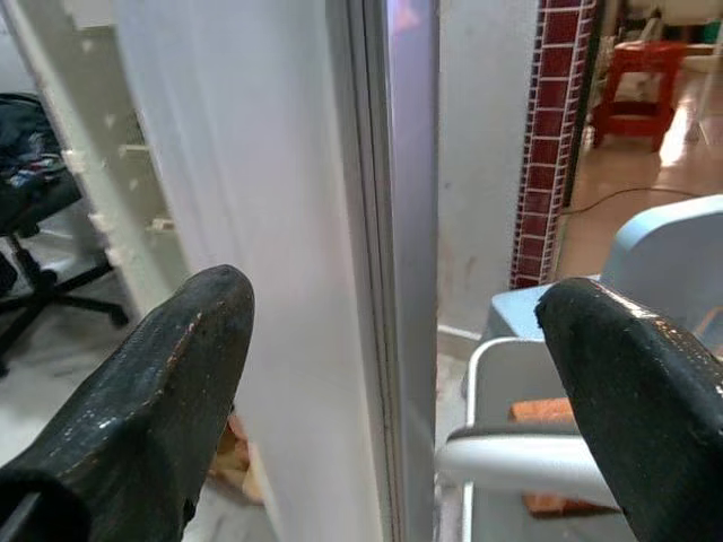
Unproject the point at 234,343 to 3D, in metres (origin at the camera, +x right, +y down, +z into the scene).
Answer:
(-0.024, 0.015, 0.087)

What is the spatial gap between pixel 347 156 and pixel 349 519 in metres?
0.305

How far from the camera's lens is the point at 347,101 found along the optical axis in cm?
18.6

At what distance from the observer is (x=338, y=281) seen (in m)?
0.243

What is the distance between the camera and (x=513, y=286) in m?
1.014

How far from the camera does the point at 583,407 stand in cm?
8.5

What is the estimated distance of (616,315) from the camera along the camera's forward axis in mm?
76

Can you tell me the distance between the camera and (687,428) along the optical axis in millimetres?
60

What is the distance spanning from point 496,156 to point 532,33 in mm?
222

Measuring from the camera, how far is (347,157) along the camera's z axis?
201 millimetres

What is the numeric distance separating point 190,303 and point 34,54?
2.924ft

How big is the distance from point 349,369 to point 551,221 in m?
0.750

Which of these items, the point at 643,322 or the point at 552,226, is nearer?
the point at 643,322

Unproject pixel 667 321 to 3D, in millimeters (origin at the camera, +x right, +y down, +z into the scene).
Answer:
(49, 9, 74)

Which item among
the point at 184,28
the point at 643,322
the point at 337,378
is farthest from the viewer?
the point at 337,378

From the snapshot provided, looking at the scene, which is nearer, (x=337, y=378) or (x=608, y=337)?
(x=608, y=337)

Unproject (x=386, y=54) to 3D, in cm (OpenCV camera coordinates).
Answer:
(0.9, -7.7, 16.7)

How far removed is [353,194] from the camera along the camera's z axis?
0.210 metres

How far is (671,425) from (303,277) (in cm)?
19.7

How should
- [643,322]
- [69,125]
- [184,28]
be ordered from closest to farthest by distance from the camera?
1. [643,322]
2. [184,28]
3. [69,125]

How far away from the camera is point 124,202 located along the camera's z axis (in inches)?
35.83

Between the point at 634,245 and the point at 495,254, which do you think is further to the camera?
the point at 495,254

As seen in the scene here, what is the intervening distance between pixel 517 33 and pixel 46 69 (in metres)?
0.795
